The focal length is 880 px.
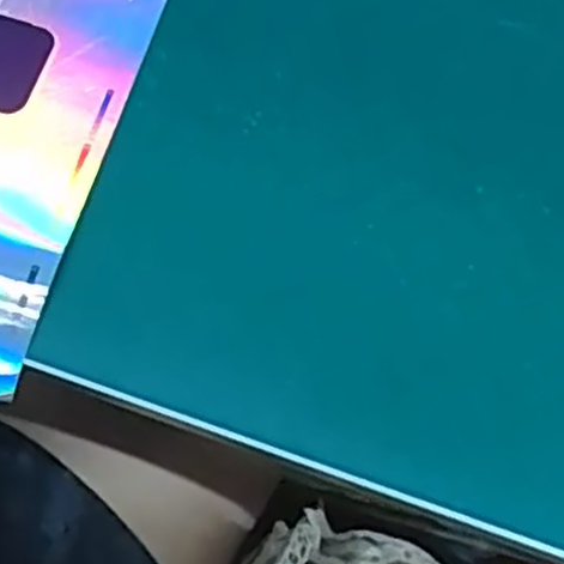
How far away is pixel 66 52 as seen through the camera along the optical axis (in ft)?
1.223

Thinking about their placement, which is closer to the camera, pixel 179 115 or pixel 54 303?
pixel 54 303

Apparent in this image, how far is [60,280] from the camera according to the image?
1.111 ft

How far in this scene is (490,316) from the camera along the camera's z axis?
1.193 feet

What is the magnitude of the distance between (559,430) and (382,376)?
2.68 inches

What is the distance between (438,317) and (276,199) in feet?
0.254

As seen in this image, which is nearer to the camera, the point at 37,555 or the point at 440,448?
the point at 440,448

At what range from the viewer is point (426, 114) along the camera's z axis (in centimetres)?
38.4

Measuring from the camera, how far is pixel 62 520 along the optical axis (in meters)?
0.438

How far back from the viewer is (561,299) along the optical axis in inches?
14.65

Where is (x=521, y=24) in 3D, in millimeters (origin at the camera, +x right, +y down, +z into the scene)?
(108, -118, 407)

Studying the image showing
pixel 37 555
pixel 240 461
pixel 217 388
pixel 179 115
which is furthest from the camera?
pixel 240 461

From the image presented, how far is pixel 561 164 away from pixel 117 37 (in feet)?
0.641

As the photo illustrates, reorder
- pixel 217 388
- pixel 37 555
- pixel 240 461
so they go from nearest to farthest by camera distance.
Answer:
pixel 217 388 < pixel 37 555 < pixel 240 461

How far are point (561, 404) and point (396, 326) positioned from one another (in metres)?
0.066

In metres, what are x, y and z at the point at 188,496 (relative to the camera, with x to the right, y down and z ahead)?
(-0.050, 0.108, 0.471)

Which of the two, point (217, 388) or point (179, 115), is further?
point (179, 115)

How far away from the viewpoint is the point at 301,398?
338mm

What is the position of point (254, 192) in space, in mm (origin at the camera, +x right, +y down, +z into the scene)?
(-12, -37, 363)

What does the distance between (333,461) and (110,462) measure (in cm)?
16.4

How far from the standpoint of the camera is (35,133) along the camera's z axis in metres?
0.353

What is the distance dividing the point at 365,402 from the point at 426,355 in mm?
32

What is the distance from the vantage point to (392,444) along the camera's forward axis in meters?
0.343
